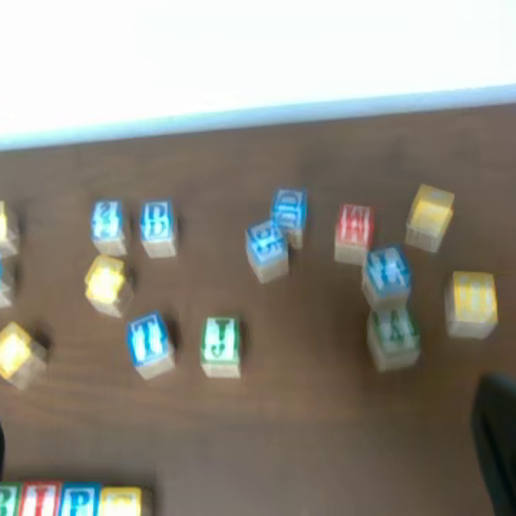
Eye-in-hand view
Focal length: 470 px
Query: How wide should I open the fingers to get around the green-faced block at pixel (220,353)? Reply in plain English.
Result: About 0.03 m across.
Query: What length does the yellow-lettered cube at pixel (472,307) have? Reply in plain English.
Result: close to 0.05 m
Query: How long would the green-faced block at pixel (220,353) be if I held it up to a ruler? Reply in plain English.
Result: Probably 0.05 m.
